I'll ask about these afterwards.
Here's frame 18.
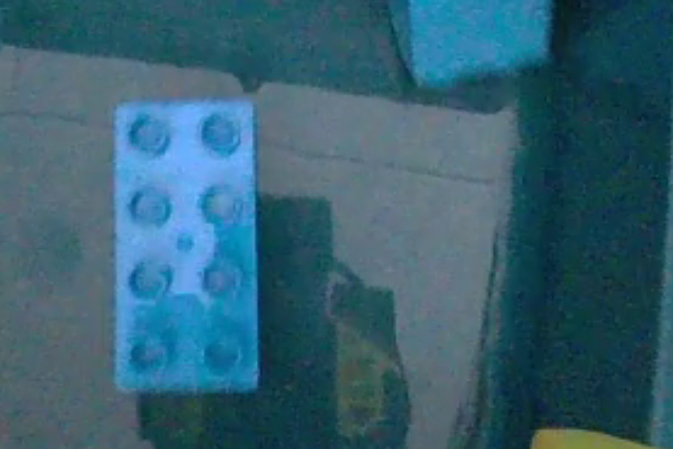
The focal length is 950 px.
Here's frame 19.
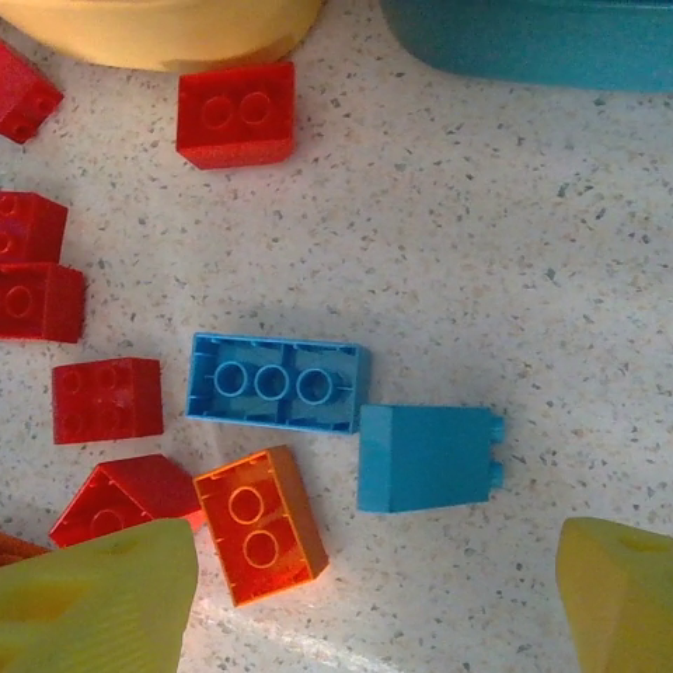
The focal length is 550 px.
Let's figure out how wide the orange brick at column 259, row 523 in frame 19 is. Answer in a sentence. The width of the orange brick at column 259, row 523 in frame 19 is 4 centimetres.
